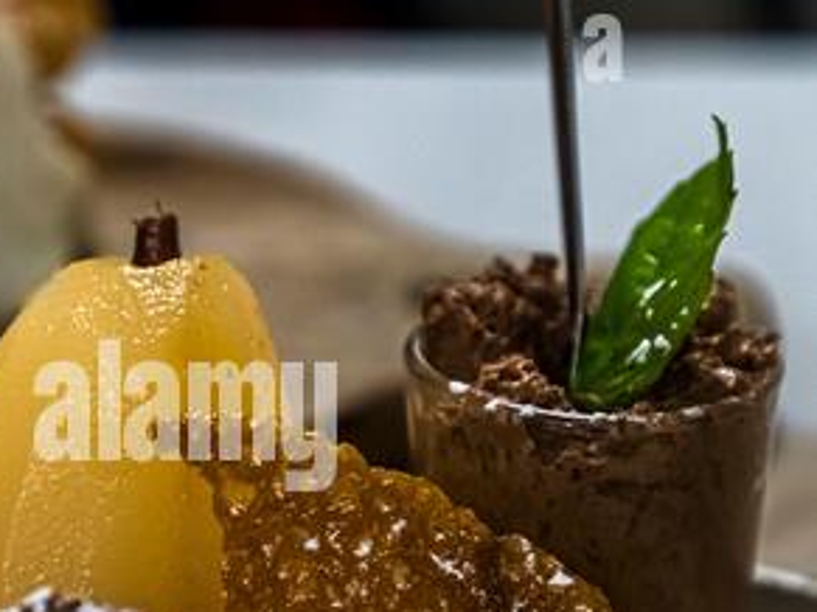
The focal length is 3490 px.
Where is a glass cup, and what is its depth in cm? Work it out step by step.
Location: (619, 515)
Edge pixels: (405, 346), (742, 610)
Span in the image = √((742 − 405)² + (610 − 346)²) = 428 px
True span ≈ 6.7 cm
Distance from the camera = focal length × true span ÷ span in the image = 3490 × 6.7 ÷ 428 = 54.6 cm
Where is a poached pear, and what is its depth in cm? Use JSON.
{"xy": [63, 501], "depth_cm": 51.2}
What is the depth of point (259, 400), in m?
0.520
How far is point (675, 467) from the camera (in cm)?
54.4
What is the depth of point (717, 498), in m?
0.554
